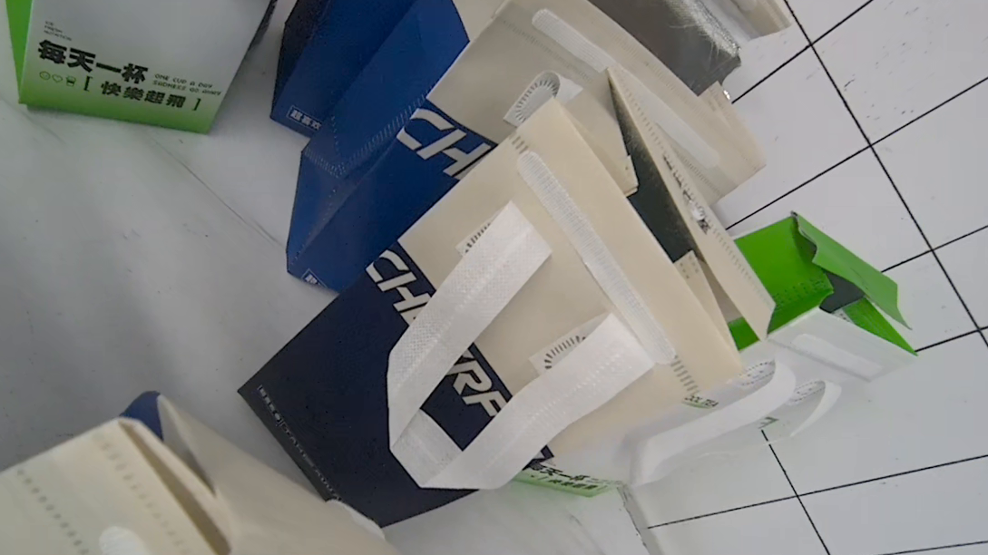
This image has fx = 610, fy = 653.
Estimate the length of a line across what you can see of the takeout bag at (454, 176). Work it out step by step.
True span: about 25.1 cm
Edge pixels: (326, 285), (626, 31)
Apparent span = sqrt((626 - 326)^2 + (285 - 31)^2) = 393 px
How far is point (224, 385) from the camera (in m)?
0.401
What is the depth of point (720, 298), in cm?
24.1
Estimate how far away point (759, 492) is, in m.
0.538
